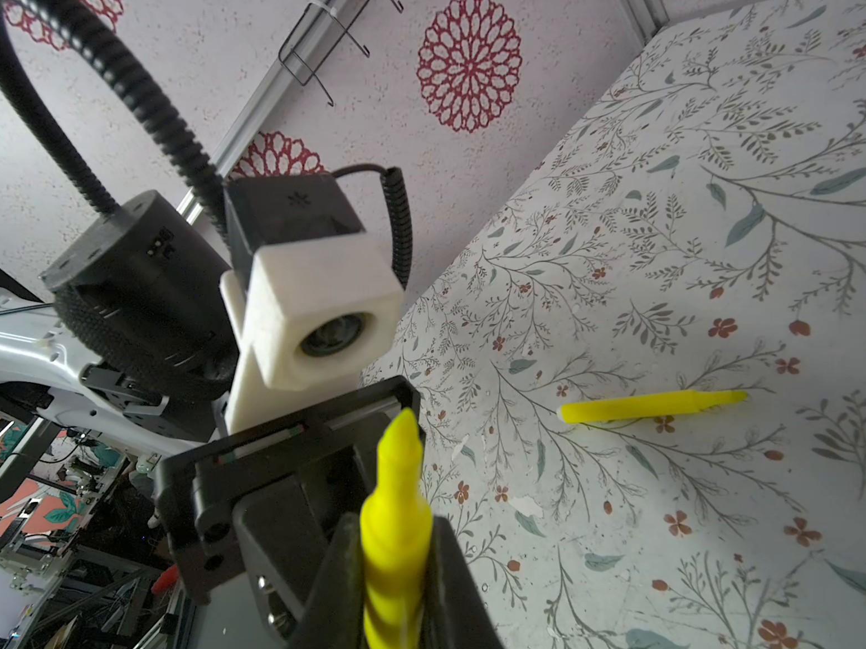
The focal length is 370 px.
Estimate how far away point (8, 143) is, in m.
0.534
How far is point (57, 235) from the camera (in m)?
0.597
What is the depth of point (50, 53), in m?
0.500
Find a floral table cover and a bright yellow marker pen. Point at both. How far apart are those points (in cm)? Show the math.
Floral table cover: at (709, 249), depth ≈ 31.4 cm
Bright yellow marker pen: at (397, 516), depth ≈ 6.7 cm
Difference in the image plane ≈ 28.0 cm
Depth difference = 31.4 − 6.7 = 24.7 cm
Distance = √(difference in the image plane² + depth difference²) = √(28.0² + 24.7²) = 37.3 cm
